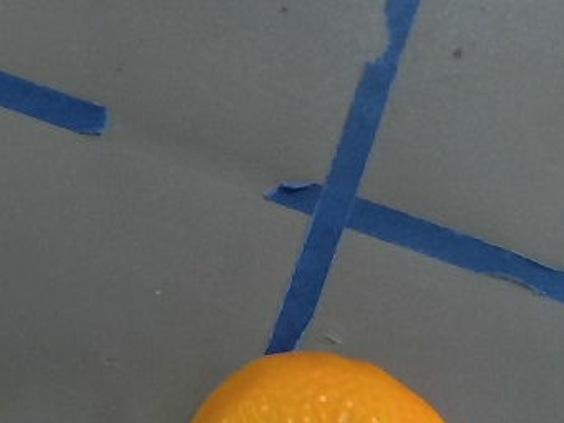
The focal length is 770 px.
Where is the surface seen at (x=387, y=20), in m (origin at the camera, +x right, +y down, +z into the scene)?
(0.032, -0.059, 0.236)

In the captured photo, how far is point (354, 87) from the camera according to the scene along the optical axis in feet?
0.763

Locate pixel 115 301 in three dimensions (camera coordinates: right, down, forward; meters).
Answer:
(-0.049, 0.026, 0.222)

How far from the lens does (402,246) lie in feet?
0.748

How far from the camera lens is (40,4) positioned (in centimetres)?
23.1

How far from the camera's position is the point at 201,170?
0.228 metres

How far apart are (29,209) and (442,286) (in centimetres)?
12.4

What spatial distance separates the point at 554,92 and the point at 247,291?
0.367 feet

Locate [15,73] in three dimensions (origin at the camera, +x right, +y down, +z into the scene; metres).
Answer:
(-0.080, -0.042, 0.228)

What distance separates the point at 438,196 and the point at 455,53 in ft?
0.147

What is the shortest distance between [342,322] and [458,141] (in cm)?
6.5

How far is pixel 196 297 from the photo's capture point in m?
0.223

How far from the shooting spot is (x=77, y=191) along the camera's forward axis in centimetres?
22.5

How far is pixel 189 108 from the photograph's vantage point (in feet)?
0.753

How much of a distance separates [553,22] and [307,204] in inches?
3.78

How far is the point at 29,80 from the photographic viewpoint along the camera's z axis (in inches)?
8.96

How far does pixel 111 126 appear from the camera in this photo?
22.7 centimetres

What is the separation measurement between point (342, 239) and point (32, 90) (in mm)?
103
